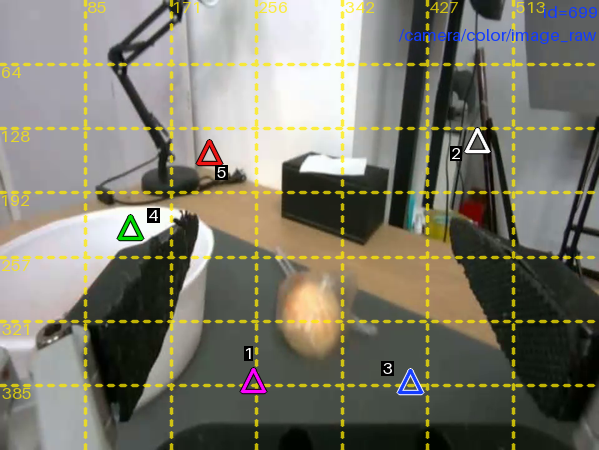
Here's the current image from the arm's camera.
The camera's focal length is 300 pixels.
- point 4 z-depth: 0.434 m.
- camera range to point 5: 0.937 m.
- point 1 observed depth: 0.336 m.
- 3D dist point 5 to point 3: 0.782 m.
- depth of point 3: 0.342 m.
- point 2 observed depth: 2.279 m.
